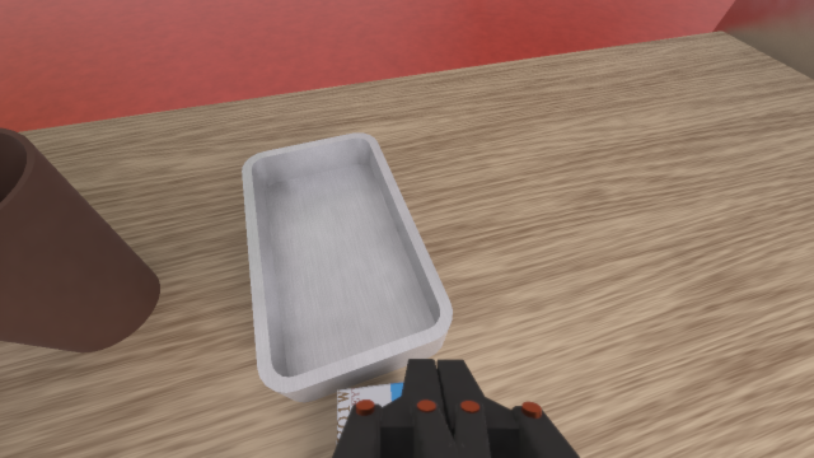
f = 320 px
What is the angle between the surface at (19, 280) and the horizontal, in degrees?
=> 83
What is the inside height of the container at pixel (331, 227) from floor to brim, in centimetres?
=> 3.0
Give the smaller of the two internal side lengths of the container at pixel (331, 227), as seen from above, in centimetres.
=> 9.6
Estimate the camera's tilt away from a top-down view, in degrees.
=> 35
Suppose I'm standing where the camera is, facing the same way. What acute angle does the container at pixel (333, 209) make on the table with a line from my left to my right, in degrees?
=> 70
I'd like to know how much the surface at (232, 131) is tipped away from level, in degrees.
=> 0
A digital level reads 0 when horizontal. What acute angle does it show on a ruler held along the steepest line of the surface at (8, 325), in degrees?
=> 83
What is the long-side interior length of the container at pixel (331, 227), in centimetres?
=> 17.4
